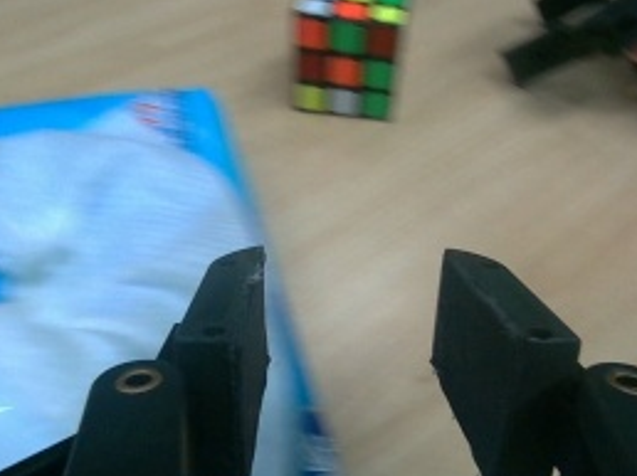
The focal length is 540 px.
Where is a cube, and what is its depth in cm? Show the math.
Pixel: (349, 11)
Opposite edges: (296, 47), (399, 50)
Size in pixels = √((399 - 296)² + (50 - 47)²) = 103 px
Real size ≈ 5.4 cm
Depth = focal length × real size / size in pixels = 540 × 5.4 / 103 = 28.3 cm
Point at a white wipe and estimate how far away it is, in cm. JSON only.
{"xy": [90, 210], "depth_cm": 19.5}
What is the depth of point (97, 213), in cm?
19.5
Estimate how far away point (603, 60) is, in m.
0.348
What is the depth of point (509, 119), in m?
0.308
